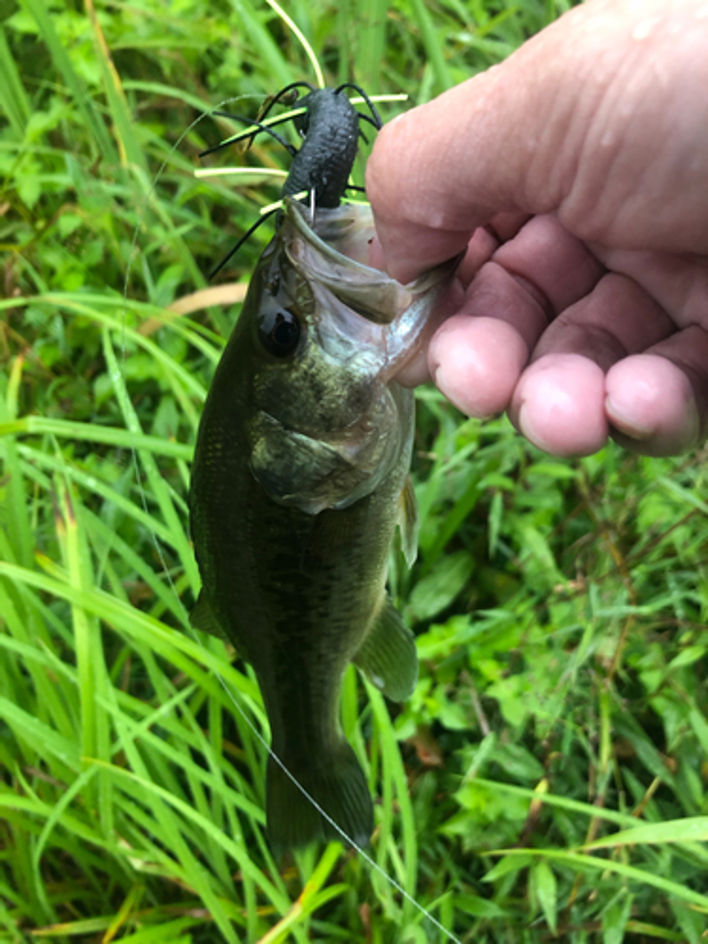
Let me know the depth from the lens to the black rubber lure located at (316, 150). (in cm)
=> 17.4 cm
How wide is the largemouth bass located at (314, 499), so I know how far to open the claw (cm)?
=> 5.9 cm
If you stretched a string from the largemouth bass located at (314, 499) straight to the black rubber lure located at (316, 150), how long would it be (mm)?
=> 85 mm
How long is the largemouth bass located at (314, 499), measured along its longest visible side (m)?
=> 0.170 m
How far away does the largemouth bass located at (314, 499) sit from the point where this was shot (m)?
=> 0.206 m
